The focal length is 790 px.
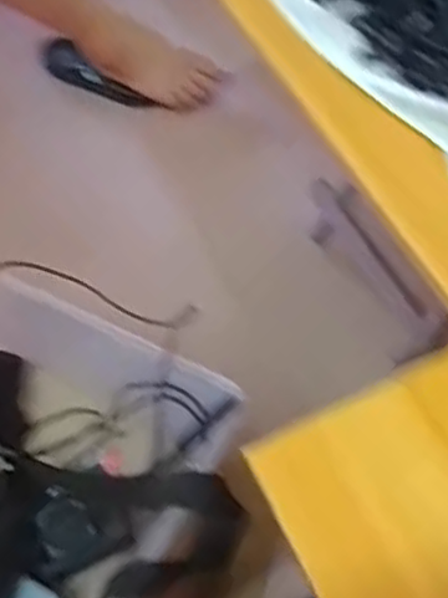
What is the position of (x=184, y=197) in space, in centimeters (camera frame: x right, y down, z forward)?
(-6.4, -16.8, 130.9)

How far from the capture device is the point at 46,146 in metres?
1.243

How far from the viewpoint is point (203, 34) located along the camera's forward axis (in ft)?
4.458

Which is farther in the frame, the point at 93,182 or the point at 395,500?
the point at 93,182

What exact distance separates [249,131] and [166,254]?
24.3cm

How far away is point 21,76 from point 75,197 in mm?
197

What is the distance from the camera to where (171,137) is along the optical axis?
1283 mm

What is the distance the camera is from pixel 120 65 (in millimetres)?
1228

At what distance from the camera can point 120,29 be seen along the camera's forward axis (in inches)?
47.37

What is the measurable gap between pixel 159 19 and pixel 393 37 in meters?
0.865

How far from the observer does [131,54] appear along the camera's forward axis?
1.223 metres

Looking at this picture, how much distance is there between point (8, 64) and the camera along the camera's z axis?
3.940 ft

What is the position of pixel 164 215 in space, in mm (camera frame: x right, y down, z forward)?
(-97, -138, 1315)

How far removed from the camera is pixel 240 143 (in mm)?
1285

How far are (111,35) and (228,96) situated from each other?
0.659ft

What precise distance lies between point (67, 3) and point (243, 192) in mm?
388

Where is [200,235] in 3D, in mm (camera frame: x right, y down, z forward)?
(-37, -105, 1316)

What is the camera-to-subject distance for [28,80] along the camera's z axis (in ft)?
3.965

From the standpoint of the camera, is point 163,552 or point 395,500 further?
point 163,552

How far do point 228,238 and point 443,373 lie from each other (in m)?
0.864

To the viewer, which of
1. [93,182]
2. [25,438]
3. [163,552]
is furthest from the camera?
[93,182]

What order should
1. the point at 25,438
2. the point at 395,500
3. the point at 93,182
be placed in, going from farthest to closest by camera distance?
the point at 93,182 > the point at 25,438 > the point at 395,500
